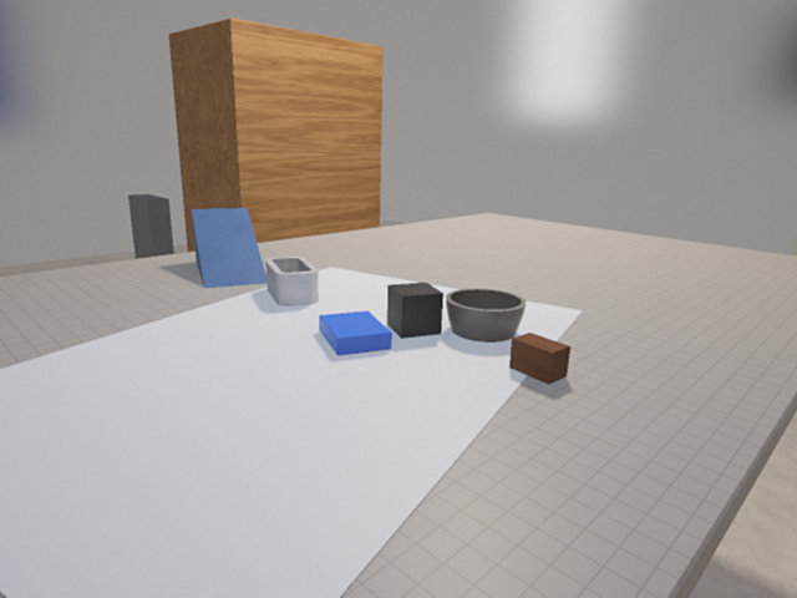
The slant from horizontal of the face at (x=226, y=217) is 26 degrees.
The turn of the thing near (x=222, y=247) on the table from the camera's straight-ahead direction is 24 degrees.
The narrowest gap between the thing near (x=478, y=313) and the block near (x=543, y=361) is 4.5 cm.
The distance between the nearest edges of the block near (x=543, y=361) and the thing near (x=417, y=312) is 10.2 cm.
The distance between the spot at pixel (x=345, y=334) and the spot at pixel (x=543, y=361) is 18.8 cm.
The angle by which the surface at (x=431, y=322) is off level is 90 degrees.
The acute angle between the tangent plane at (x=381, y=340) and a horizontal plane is 89 degrees.
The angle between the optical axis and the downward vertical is 73 degrees.
